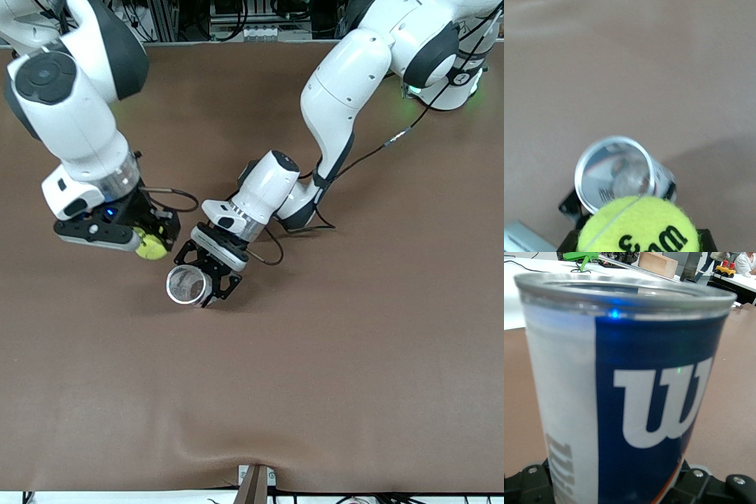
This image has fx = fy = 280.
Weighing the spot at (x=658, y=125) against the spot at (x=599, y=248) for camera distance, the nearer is the spot at (x=599, y=248).
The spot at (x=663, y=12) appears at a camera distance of 0.475 m.
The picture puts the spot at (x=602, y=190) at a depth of 0.285 m.
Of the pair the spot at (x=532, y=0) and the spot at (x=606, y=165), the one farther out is the spot at (x=532, y=0).
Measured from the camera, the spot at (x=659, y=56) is 0.471 m away.
